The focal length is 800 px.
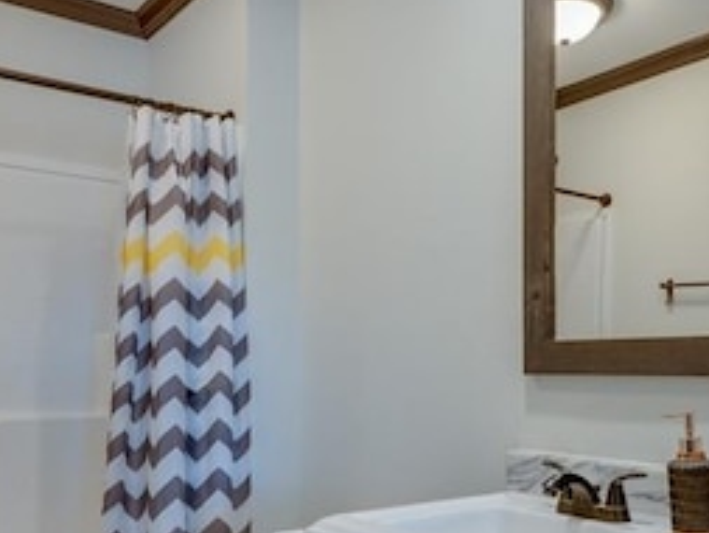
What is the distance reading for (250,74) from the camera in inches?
92.0

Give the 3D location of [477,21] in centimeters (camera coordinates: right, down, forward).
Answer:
(27, -51, 175)

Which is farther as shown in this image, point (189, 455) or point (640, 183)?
point (189, 455)

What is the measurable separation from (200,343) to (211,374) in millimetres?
90

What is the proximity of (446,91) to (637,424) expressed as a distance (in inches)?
34.1

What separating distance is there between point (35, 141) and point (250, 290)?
110cm

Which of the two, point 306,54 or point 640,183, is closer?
point 640,183

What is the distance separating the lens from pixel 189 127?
2265mm

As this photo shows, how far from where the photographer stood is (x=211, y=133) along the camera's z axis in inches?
89.4

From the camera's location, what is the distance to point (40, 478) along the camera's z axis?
108 inches

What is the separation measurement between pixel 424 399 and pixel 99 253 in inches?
62.5

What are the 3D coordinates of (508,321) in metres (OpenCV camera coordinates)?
(0.32, 0.11, 1.61)

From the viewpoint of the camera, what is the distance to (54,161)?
293 cm

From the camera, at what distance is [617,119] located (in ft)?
4.74

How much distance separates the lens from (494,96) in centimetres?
168

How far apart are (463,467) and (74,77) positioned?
6.67 ft

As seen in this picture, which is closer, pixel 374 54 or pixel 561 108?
pixel 561 108

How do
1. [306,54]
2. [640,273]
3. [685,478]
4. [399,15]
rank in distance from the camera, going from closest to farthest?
[685,478]
[640,273]
[399,15]
[306,54]

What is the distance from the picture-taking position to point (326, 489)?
2.10 metres

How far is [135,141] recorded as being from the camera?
2.27 metres

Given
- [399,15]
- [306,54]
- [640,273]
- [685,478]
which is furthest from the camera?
[306,54]

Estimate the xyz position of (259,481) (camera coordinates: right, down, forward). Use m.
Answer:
(-0.25, 0.59, 2.19)

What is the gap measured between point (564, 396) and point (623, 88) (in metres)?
0.57
